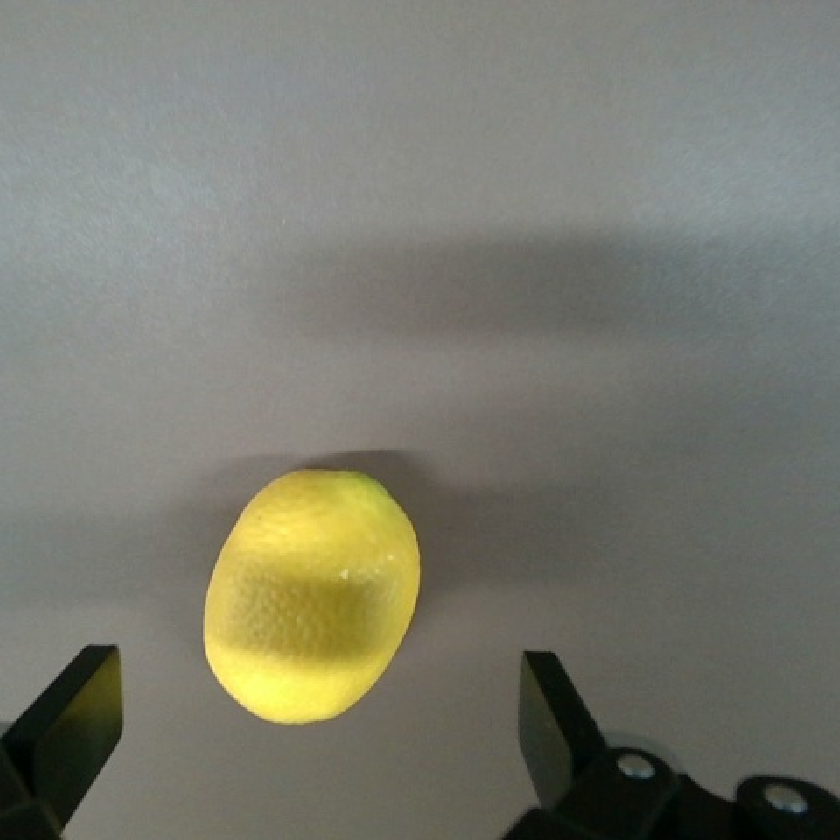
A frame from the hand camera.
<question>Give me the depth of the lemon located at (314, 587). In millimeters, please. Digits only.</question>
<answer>184</answer>
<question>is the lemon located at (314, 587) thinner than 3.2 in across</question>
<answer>yes</answer>
